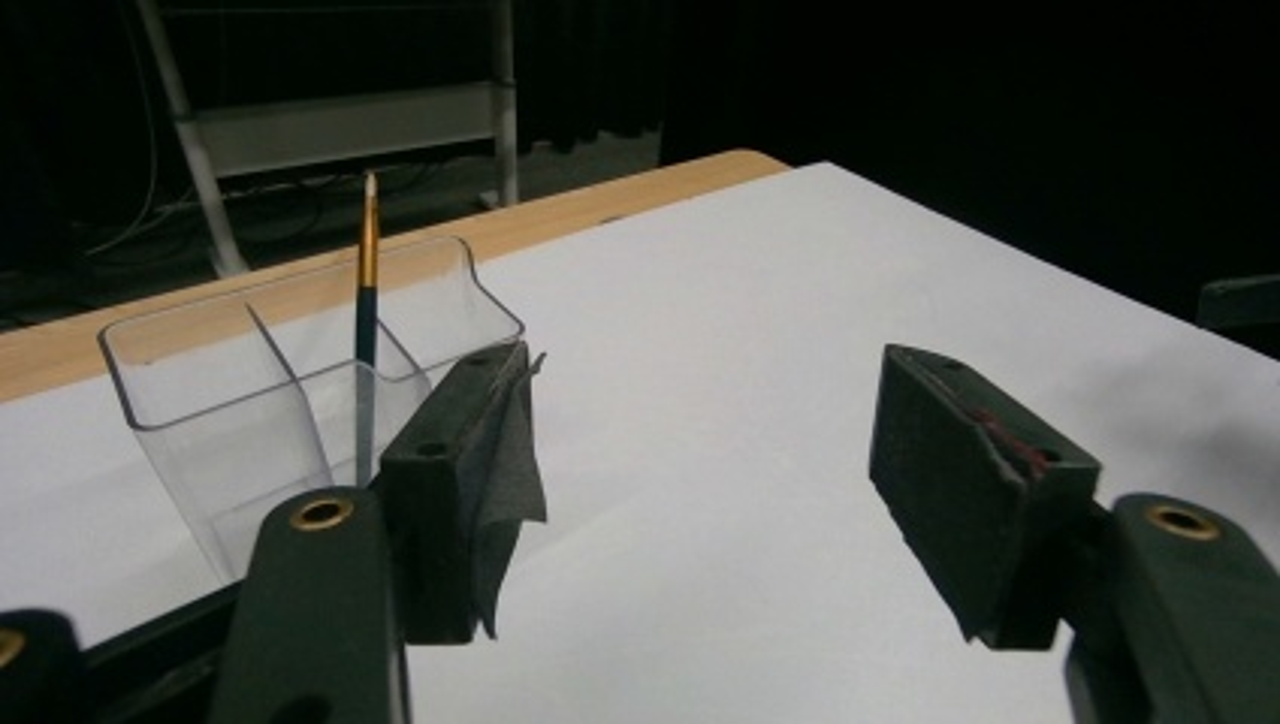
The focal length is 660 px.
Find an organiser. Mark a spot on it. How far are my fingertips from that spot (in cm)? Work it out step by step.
Where the fingertips would meet: pixel (696, 405), depth: about 11.4 cm
Organiser: pixel (255, 408), depth: about 19.9 cm
Forward = object depth - fingertip depth = 19.9 - 11.4 = 8.5 cm
Right of the fingertips: about -12.7 cm
Down from the fingertips: about 0.7 cm
Distance = sqrt(forward^2 + right^2 + down^2) = sqrt(8.5^2 + (-12.7)^2 + 0.7^2) = 15.3 cm
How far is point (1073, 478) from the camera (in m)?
0.07
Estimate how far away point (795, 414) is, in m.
0.37
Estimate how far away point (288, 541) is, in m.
0.06
